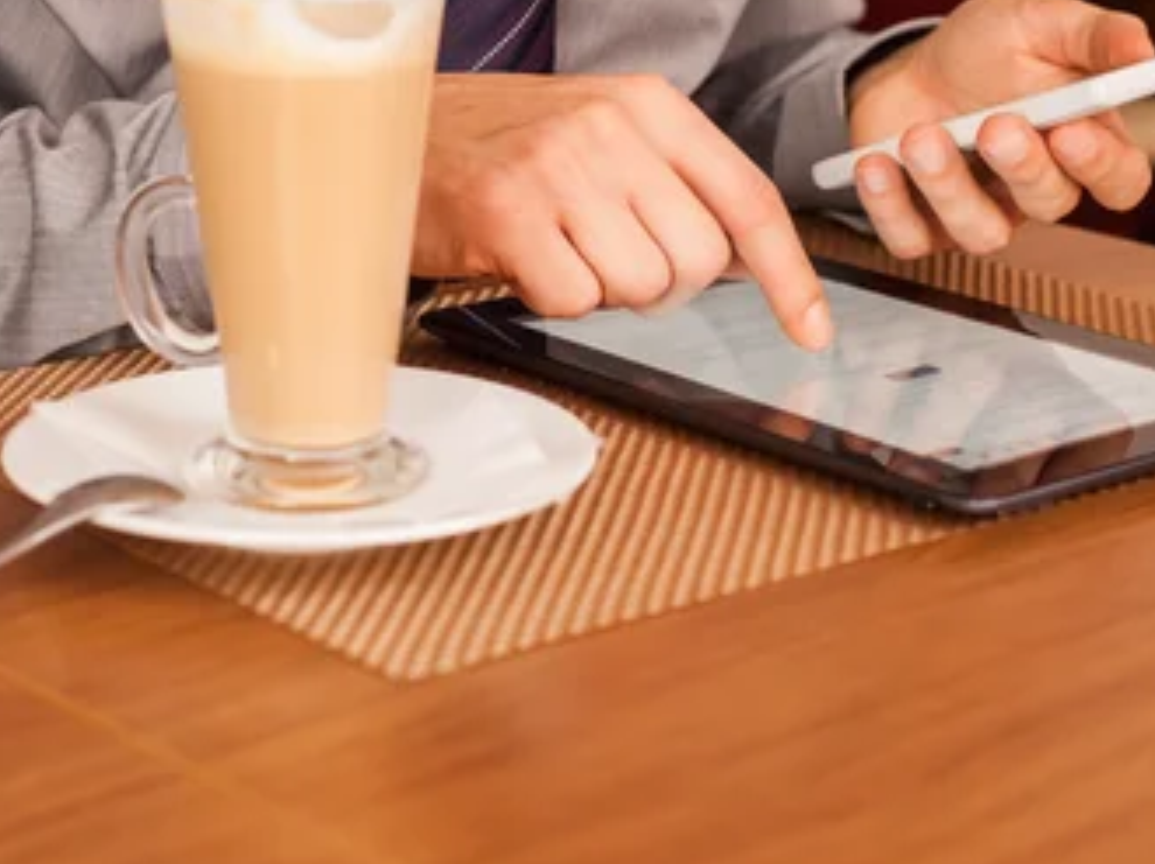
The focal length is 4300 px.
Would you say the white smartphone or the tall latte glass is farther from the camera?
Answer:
Between the white smartphone and the tall latte glass, the greater distance from the camera belongs to the white smartphone.
